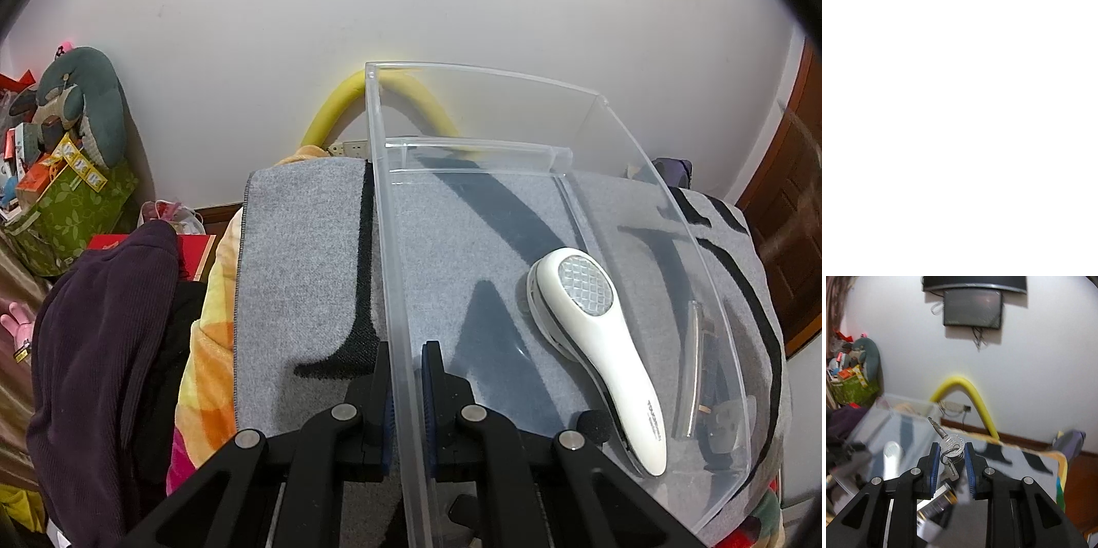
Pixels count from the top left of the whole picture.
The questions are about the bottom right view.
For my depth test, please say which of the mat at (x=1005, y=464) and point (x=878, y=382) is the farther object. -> point (x=878, y=382)
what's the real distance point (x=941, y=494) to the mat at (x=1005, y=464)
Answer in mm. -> 156 millimeters
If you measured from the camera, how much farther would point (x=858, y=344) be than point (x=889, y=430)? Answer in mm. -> 612 millimeters
